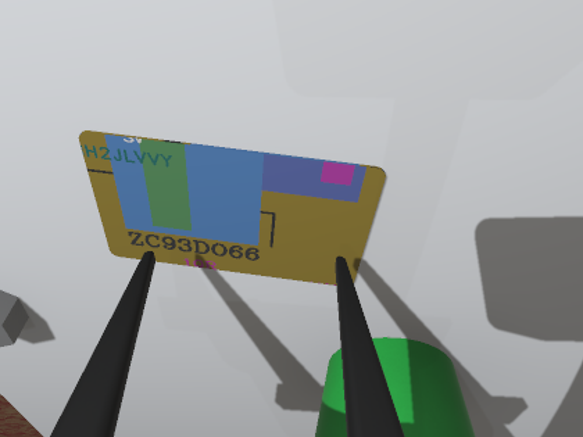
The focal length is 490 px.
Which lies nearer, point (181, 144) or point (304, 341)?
point (181, 144)

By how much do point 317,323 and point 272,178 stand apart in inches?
2.99

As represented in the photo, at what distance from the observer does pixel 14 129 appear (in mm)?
134

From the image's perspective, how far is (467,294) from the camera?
0.552ft

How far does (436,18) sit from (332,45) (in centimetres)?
2.2

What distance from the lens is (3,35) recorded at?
0.374 feet

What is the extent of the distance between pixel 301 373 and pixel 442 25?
0.164 meters

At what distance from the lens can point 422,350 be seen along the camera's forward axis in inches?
7.43

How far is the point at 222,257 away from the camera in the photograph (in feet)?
0.541

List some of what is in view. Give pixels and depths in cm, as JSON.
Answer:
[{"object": "card", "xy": [231, 206], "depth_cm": 14.7}]

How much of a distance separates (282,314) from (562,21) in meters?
0.130

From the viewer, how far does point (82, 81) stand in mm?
121

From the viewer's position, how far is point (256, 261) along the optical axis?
0.541ft

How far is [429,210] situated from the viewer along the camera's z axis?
142 mm

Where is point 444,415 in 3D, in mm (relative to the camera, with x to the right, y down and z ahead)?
(53, 68, 170)

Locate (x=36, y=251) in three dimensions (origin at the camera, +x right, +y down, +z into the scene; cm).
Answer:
(-9.3, 1.2, 17.4)
